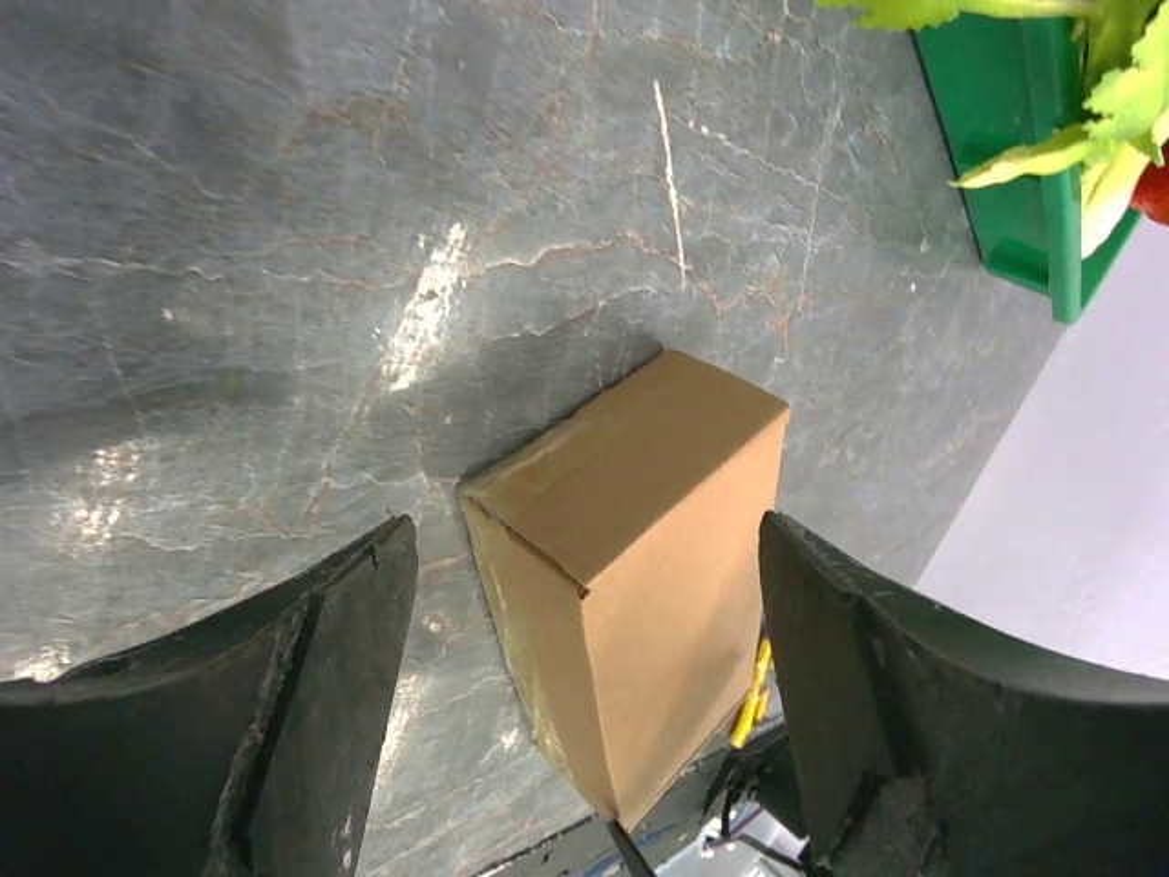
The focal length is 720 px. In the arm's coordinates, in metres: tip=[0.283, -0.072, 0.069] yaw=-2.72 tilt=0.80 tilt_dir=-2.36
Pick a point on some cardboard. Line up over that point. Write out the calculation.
Cardboard: at (614, 534)
Spot straight below the gripper: (416, 414)
Error right in the image ≈ 0.026 m
Error up in the image ≈ -0.029 m
Image right, in the arm's axes = (cos(yaw), sin(yaw)) = (cos(-2.72), sin(-2.72)) = (-0.912, -0.409)
Image up, in the arm's axes = (-sin(yaw), cos(yaw)) = (0.409, -0.912)
Move = error right × image right + error up × image up = 0.026 × (-0.912, -0.409) + (-0.029) × (0.409, -0.912) = (-0.036, 0.016) m
New position = tip + move = (0.283, -0.072) + (-0.036, 0.016) = (0.247, -0.056) m
Distance to move = √((-0.036)² + 0.016²) = 0.039 m
Lined up before moving (within 0.02 m)? 0.039 ≥ 0.02, so no
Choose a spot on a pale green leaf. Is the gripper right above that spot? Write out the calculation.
Pale green leaf: at (1069, 147)
Spot straight below the gripper: (416, 414)
Error right in the image ≈ 0.176 m
Error up in the image ≈ 0.052 m
Image right, in the arm's axes = (cos(yaw), sin(yaw)) = (cos(-2.72), sin(-2.72)) = (-0.912, -0.409)
Image up, in the arm's axes = (-sin(yaw), cos(yaw)) = (0.409, -0.912)
Move = error right × image right + error up × image up = 0.176 × (-0.912, -0.409) + 0.052 × (0.409, -0.912) = (-0.139, -0.119) m
New position = tip + move = (0.283, -0.072) + (-0.139, -0.119) = (0.144, -0.191) m
Distance to move = √((-0.139)² + (-0.119)²) = 0.183 m
Lined up (within 0.02 m)? 0.183 ≥ 0.02, so no
